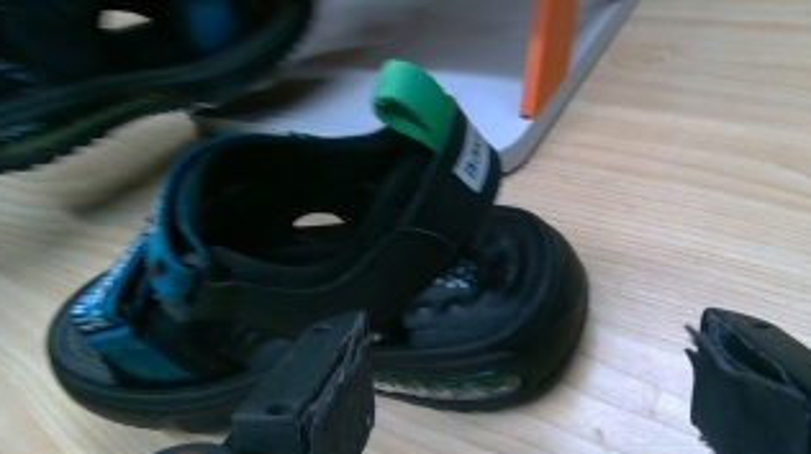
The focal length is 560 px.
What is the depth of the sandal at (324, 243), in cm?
17.7
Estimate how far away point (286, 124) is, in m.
0.308
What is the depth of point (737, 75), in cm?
25.8
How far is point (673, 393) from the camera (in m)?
0.174
